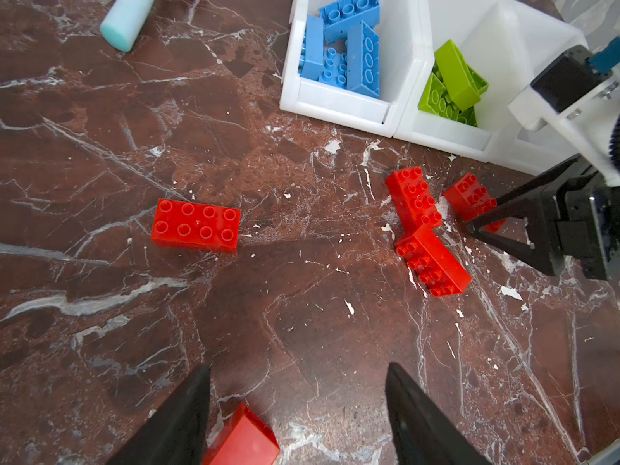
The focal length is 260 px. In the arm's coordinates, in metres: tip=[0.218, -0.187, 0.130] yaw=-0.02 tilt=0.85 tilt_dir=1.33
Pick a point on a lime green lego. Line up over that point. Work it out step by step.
Lime green lego: at (465, 89)
Where the gripper would land: (256, 357)
Gap right in the image ≈ 0.188 m
Gap up in the image ≈ 0.230 m
Image right, in the arm's axes = (cos(yaw), sin(yaw)) = (cos(-0.02), sin(-0.02)) = (1.000, -0.020)
Image up, in the arm's axes = (-sin(yaw), cos(yaw)) = (0.020, 1.000)
Move = gap right * image right + gap up * image up = 0.188 * (1.000, -0.020) + 0.230 * (0.020, 1.000) = (0.193, 0.226) m
Goal = tip + move = (0.218, -0.187) + (0.193, 0.226) = (0.411, 0.039) m
Length of the move = sqrt(0.193^2 + 0.226^2) = 0.297 m
Already lined up (within 0.02 m)? 0.297 >= 0.02, so no
